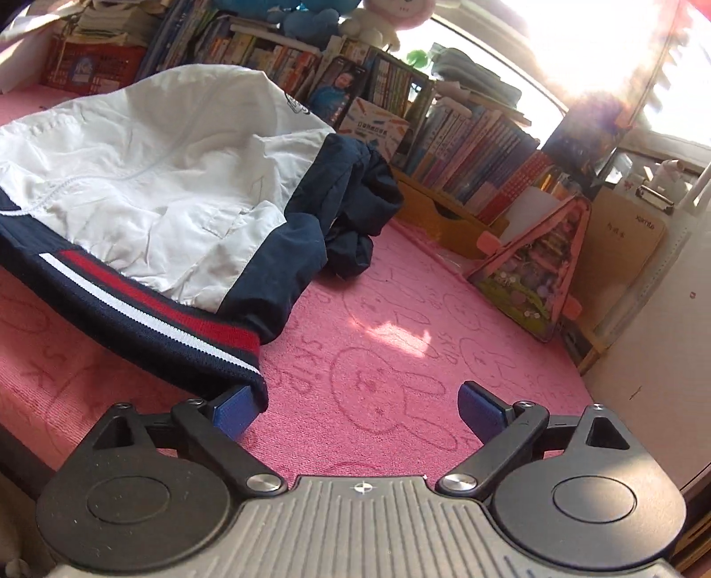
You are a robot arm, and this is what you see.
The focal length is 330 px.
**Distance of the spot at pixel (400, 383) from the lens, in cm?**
The camera is 24.2 cm from the spot at pixel (400, 383).

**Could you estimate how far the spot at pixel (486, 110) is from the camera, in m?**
The depth is 0.541 m.

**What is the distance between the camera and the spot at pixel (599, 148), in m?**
Somewhere near 0.511 m.

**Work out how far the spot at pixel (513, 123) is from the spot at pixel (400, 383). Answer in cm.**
Roughly 59.9 cm.

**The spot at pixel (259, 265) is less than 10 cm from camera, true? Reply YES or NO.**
NO

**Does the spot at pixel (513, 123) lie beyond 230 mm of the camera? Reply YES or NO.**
YES

